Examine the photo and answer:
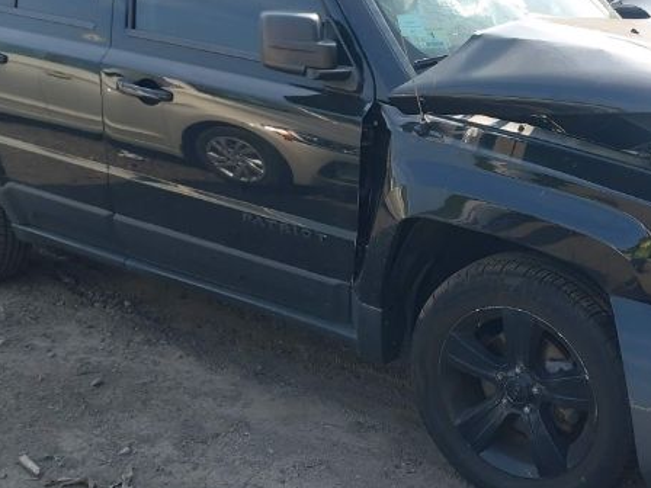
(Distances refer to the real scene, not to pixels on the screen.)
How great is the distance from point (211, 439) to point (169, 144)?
1.12 m

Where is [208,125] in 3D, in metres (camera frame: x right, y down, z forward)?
(-0.43, -0.44, 3.68)

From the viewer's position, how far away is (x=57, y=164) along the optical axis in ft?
14.3

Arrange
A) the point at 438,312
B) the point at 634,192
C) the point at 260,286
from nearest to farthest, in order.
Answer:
the point at 634,192, the point at 438,312, the point at 260,286

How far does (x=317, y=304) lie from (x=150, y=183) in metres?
0.90

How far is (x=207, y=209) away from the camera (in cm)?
384

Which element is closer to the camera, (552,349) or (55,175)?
(552,349)

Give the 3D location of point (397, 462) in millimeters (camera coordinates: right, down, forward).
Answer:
(258, 773, 3517)

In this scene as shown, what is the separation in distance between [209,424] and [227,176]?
3.10 ft

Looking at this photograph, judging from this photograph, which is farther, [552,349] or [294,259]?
[294,259]

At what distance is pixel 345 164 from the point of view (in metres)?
3.34

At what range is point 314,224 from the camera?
3500 mm

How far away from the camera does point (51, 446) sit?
374cm

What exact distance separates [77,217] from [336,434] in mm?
1554

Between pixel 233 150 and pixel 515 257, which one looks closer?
pixel 515 257

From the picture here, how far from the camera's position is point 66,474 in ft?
11.7

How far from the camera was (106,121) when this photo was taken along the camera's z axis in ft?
13.3

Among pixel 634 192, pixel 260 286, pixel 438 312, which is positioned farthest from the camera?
pixel 260 286

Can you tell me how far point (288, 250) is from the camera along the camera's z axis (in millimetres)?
3621

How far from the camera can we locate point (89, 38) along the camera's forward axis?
4.05 m

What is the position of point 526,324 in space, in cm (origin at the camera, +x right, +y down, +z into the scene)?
(62, 25, 300)

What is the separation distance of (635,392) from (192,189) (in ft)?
6.22

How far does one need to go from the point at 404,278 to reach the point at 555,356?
0.59 meters
